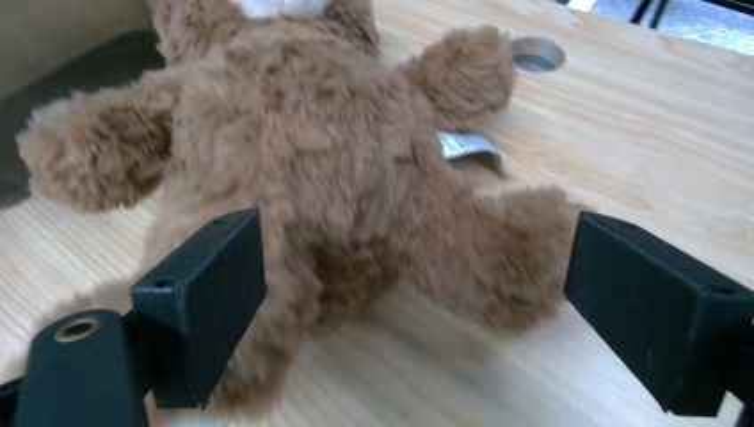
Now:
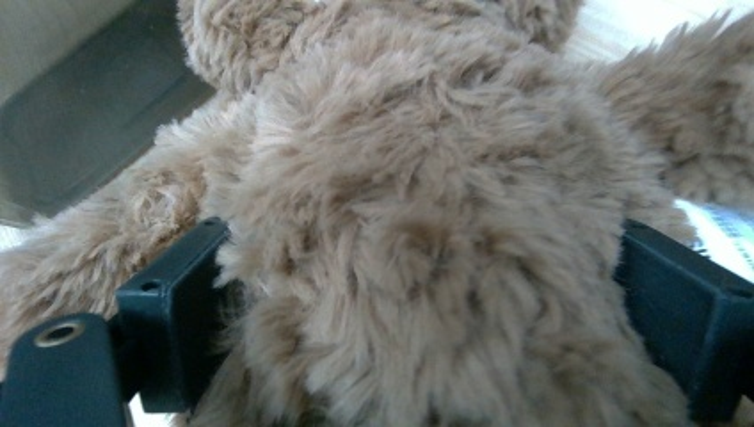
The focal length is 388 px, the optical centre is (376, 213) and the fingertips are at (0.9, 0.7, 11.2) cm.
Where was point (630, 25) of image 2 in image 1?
[407, 48]
